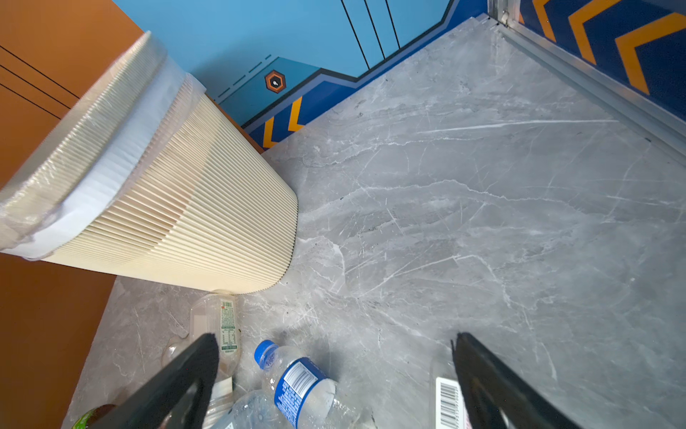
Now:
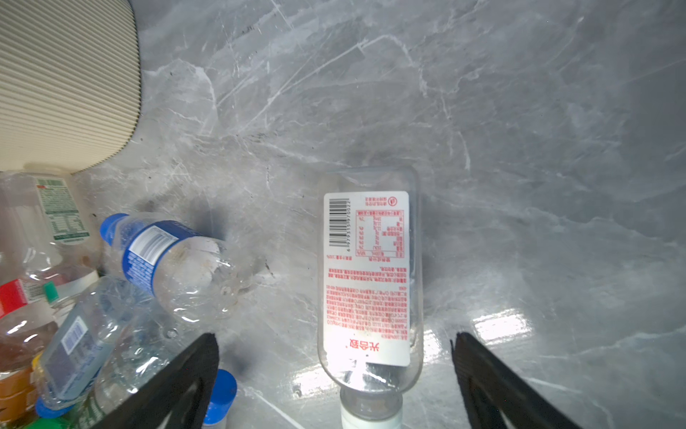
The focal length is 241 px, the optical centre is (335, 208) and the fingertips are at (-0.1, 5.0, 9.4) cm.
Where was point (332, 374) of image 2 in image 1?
out of view
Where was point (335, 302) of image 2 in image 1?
out of view
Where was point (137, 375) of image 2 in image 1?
out of view
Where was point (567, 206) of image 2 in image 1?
out of view
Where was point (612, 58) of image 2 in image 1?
[669, 316]
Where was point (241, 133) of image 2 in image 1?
[361, 297]
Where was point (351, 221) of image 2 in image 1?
[459, 406]
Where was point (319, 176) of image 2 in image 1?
[422, 349]
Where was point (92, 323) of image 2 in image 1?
out of view
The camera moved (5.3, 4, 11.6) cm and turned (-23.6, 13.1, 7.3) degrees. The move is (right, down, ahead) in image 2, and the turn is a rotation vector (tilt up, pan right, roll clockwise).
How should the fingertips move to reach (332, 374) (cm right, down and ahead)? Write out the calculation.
Same point in image 1: out of view, so can't triangulate
Estimated depth ≈ 14.7 cm
Right of the camera ≈ -0.2 cm
Down from the camera ≈ 9.5 cm
Offset = (right, down, depth) − fingertips = (-0.2, 9.5, 14.7) − (-0.1, 5.0, 9.4) = (-0.1, 4.5, 5.3) cm
Between the fingers? no
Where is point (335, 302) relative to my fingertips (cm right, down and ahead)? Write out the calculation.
Same point in image 1: out of view, so can't triangulate
Estimated depth ≈ 14.6 cm
Right of the camera ≈ 0.0 cm
Down from the camera ≈ 5.4 cm
Offset = (right, down, depth) − fingertips = (0.0, 5.4, 14.6) − (-0.1, 5.0, 9.4) = (0.1, 0.4, 5.2) cm
Between the fingers? no
